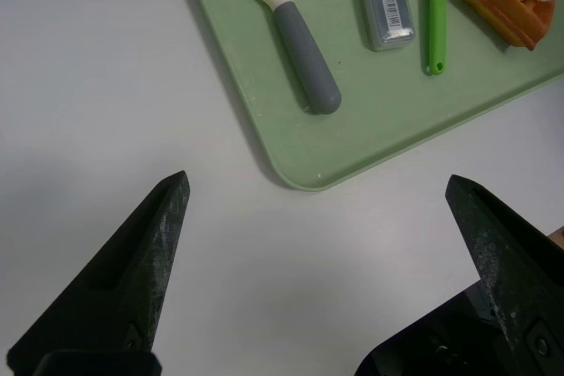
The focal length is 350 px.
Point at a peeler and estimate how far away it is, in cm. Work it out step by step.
Pixel: (307, 56)
Edges: (289, 59), (318, 46)
Span in the image = √((318 - 289)² + (59 - 46)²) = 32 px
Real span ≈ 2.3 cm
Distance from the camera = focal length × real span / span in the image = 350 × 2.3 / 32 = 25.2 cm
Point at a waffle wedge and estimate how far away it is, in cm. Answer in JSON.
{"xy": [519, 21], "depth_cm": 29.6}
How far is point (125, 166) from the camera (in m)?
0.24
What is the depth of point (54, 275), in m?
0.23
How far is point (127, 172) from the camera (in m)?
0.24
